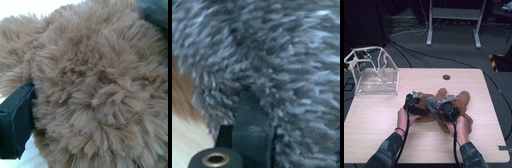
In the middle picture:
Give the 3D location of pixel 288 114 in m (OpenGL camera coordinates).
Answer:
(0.008, -0.008, -0.082)

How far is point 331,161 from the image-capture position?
0.261ft

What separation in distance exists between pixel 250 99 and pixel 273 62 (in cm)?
1.3

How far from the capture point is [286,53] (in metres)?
0.085

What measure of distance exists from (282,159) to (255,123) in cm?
1.1

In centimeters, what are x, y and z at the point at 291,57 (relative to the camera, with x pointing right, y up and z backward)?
(0.9, 0.7, -8.5)

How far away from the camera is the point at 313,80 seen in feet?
0.271

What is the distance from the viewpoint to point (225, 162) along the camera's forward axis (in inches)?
2.76

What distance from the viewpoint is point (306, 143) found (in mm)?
80

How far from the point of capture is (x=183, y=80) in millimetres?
196

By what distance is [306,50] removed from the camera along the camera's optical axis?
0.084 meters

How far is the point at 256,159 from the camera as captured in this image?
7.7 cm

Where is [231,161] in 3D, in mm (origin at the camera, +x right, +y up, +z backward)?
(-5, -17, -70)

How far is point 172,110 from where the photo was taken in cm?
19.4
